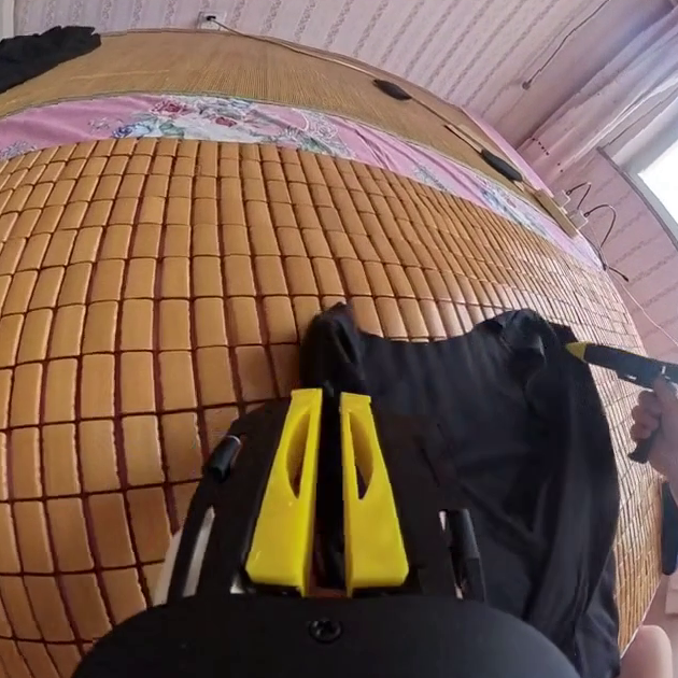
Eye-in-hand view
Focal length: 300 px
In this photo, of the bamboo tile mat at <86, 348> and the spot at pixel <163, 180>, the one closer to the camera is the bamboo tile mat at <86, 348>.
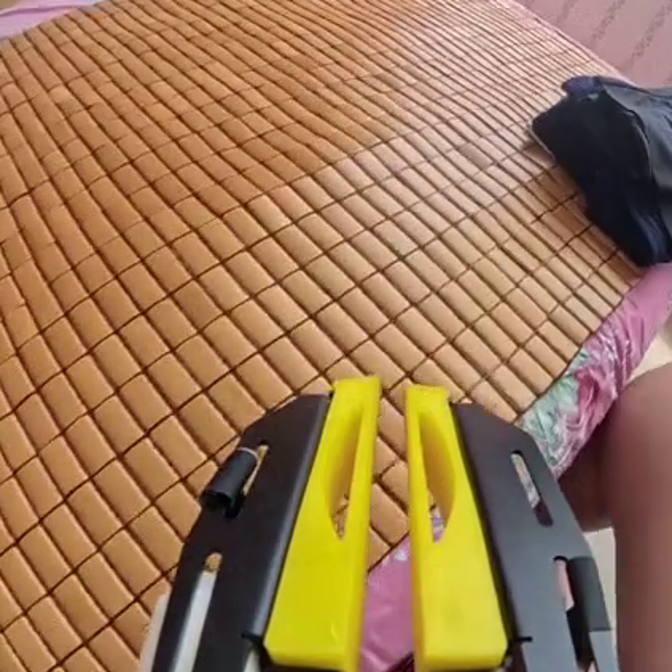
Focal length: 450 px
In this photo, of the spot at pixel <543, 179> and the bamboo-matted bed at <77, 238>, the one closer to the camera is the bamboo-matted bed at <77, 238>.
